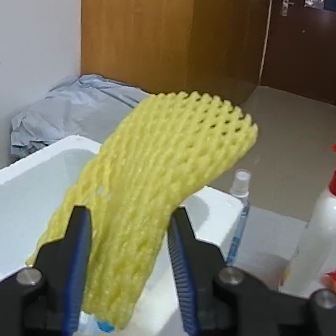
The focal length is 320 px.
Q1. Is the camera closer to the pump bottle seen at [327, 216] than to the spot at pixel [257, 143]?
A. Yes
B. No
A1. A

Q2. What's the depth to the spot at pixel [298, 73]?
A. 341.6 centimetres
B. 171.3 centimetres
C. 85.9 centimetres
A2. A

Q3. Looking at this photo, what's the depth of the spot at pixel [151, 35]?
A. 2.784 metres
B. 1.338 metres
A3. B

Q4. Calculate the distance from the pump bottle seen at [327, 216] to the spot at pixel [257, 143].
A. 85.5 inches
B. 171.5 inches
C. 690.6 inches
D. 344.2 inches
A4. A

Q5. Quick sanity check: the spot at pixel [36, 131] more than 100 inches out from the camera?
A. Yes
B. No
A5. B

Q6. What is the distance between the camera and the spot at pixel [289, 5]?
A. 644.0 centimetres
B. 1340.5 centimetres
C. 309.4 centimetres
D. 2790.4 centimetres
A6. C

